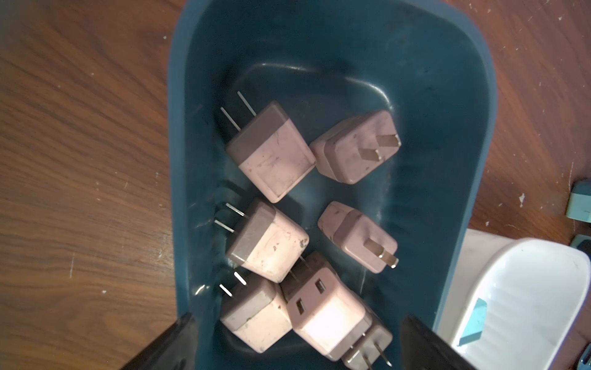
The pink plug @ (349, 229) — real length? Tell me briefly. Judging from the image, the pink plug @ (349, 229) is about 5.9 centimetres long.
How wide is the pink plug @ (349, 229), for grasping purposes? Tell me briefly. The width of the pink plug @ (349, 229) is 2.5 centimetres.
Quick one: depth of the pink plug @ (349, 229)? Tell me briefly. From where the picture was taken, the pink plug @ (349, 229) is about 13.1 centimetres away.
